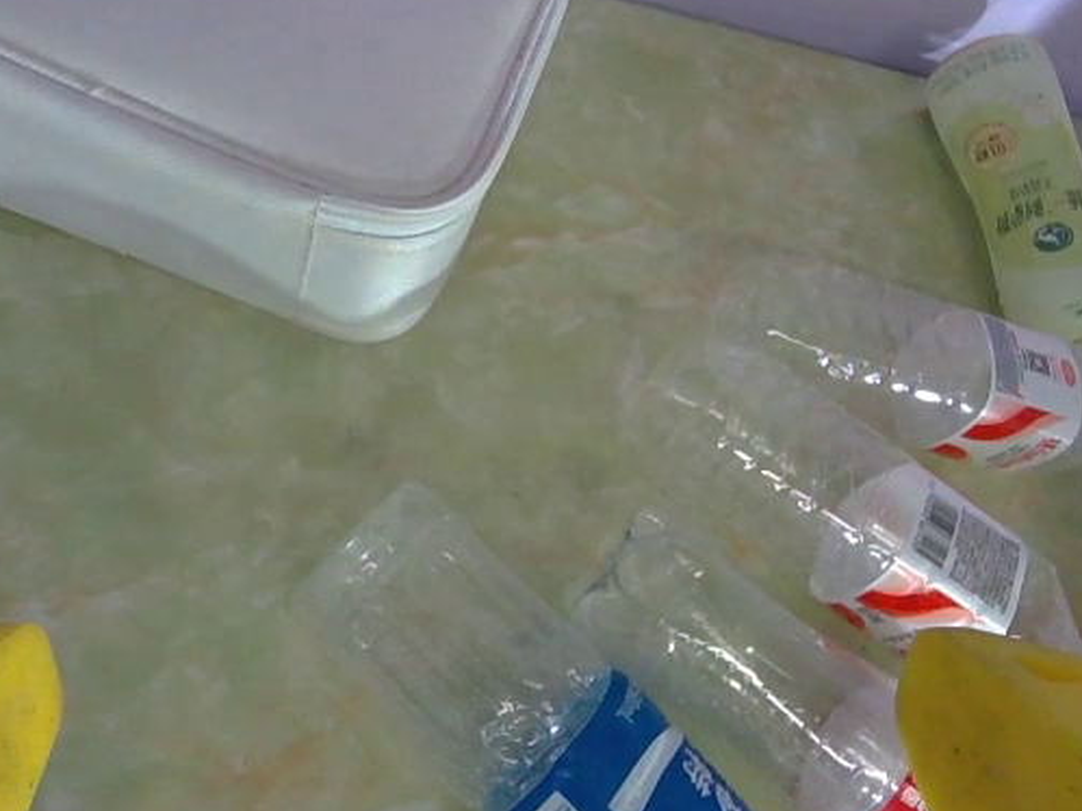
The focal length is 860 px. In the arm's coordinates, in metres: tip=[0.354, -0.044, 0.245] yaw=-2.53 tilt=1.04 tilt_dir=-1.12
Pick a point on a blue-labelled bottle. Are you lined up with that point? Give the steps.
Blue-labelled bottle: pixel (606, 775)
Going straight down, the gripper lands at: (297, 748)
Error right in the image ≈ 0.089 m
Error up in the image ≈ -0.007 m
Image right, in the arm's axes = (cos(yaw), sin(yaw)) = (cos(-2.53), sin(-2.53)) = (-0.819, -0.574)
Image up, in the arm's axes = (-sin(yaw), cos(yaw)) = (0.574, -0.819)
Move = error right × image right + error up × image up = 0.089 × (-0.819, -0.574) + (-0.007) × (0.574, -0.819) = (-0.077, -0.045) m
New position = tip + move = (0.354, -0.044) + (-0.077, -0.045) = (0.277, -0.089) m
Length of the move = √((-0.077)² + (-0.045)²) = 0.089 m
Lined up (within 0.02 m)? 0.089 ≥ 0.02, so no
